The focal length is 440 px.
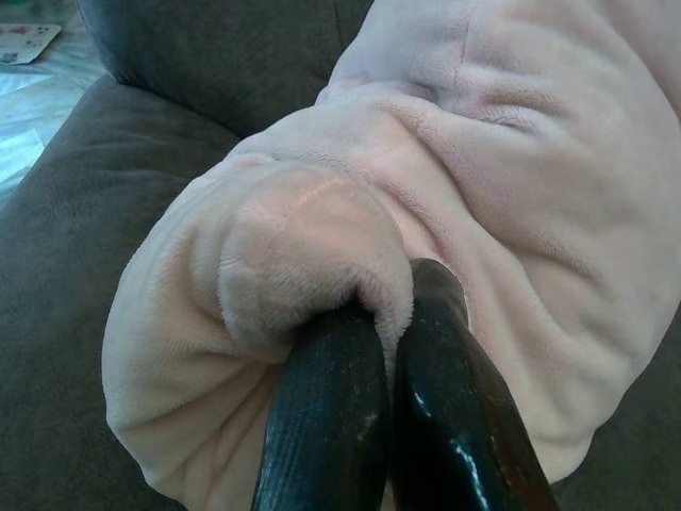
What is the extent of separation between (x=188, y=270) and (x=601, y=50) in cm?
12.3

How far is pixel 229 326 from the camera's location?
7.4 centimetres

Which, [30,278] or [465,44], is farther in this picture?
[30,278]

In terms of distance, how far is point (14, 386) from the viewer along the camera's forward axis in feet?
0.839

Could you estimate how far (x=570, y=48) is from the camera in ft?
0.386

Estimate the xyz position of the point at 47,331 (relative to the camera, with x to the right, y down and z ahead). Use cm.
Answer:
(-19.8, 5.3, 28.4)

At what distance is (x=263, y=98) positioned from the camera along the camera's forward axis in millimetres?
500

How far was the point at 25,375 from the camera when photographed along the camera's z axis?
261 mm

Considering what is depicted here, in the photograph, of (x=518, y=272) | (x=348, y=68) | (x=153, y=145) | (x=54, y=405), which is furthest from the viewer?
(x=153, y=145)

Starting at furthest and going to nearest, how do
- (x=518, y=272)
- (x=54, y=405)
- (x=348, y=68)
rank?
(x=54, y=405)
(x=348, y=68)
(x=518, y=272)

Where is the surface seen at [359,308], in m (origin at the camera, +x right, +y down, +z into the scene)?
(0.002, 0.008, 0.066)

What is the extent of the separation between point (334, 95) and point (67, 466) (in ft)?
0.803

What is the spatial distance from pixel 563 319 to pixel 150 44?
1.639ft

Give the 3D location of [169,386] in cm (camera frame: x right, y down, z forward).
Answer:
(-3.7, 2.9, 9.1)

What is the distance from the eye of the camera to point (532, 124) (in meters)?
0.112

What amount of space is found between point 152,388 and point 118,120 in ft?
1.536

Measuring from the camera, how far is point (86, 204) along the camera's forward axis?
375mm

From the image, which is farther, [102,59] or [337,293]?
[102,59]

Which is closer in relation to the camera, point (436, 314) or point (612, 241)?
point (436, 314)

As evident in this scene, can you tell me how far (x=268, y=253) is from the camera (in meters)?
0.064

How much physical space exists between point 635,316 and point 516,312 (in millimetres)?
43

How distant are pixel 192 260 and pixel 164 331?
0.052 ft

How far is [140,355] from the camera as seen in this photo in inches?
3.31
